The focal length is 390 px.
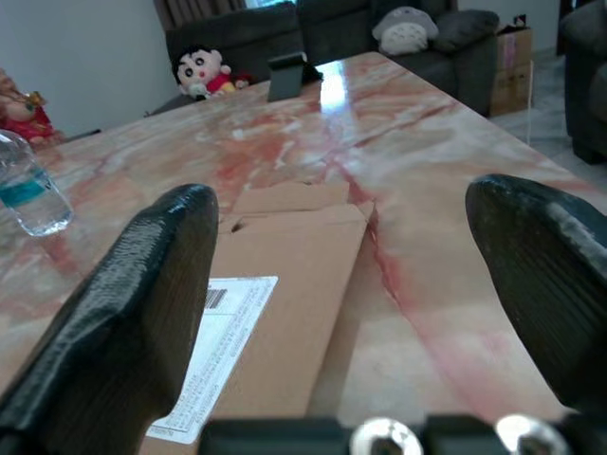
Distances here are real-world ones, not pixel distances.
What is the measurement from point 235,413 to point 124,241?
128 millimetres

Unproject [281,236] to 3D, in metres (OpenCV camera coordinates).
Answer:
(-0.012, 0.011, 0.281)

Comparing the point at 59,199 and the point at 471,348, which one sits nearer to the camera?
the point at 471,348

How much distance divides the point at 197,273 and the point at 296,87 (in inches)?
25.88

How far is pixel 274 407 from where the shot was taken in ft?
0.54

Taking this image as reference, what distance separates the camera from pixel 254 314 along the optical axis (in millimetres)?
219

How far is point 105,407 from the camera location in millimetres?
59

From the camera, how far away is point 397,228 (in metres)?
0.25

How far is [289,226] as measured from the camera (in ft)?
0.95

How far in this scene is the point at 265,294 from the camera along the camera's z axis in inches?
9.09

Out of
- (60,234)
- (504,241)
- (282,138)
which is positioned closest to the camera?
(504,241)

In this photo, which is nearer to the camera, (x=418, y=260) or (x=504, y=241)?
(x=504, y=241)

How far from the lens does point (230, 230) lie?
311 millimetres

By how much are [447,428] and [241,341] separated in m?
0.17

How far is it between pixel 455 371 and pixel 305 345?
69mm

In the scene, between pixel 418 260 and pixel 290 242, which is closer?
pixel 418 260

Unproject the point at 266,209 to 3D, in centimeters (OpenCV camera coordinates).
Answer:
(-2.6, -1.0, 32.7)

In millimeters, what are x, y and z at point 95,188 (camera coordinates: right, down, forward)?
(-279, -47, 531)

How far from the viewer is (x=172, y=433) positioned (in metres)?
0.17

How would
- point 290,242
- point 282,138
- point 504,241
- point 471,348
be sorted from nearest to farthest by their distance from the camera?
point 504,241, point 471,348, point 290,242, point 282,138

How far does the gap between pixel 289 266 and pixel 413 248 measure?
77mm

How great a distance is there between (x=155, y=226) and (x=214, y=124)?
0.64m

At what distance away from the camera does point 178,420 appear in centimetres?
17.1
